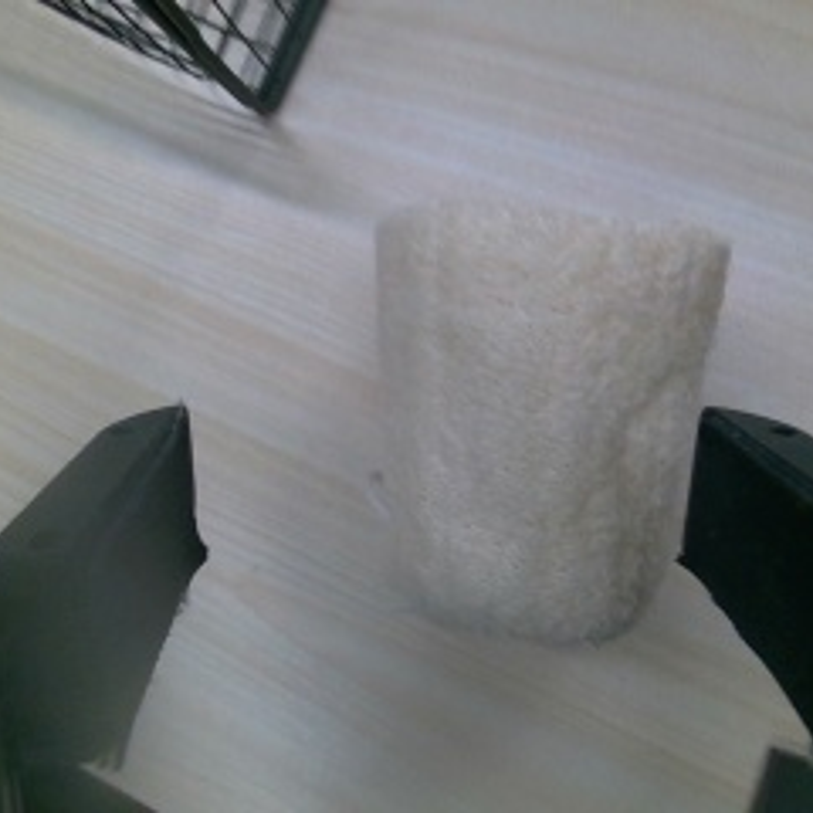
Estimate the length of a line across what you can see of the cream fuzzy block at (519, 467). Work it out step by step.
True span ~ 7.3 cm
Opposite edges: (496, 629), (558, 210)
Apparent span = sqrt((558 - 496)**2 + (629 - 210)**2) = 424 px
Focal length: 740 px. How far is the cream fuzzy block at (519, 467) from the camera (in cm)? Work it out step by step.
Distance = focal length * true span / apparent span = 740 * 7.3 / 424 = 12.7 cm
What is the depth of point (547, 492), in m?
0.126
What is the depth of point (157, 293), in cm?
20.4
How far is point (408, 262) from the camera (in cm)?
12.8
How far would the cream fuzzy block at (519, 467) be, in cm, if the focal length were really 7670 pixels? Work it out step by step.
Distance = focal length * true span / apparent span = 7670 * 7.3 / 424 = 132.1 cm
